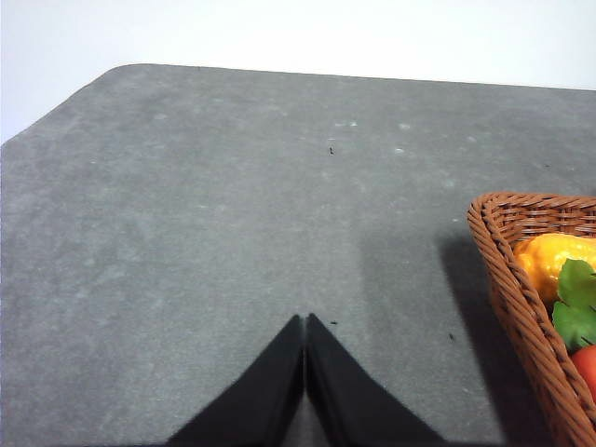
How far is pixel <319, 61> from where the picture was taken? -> 0.702 meters
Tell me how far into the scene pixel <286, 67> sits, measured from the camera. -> 0.708 meters
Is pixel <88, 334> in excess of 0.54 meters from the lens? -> no
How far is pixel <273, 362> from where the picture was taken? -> 0.096 meters
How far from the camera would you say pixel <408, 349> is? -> 0.263 meters
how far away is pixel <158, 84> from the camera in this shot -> 0.649 meters
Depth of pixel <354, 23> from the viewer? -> 0.666 meters
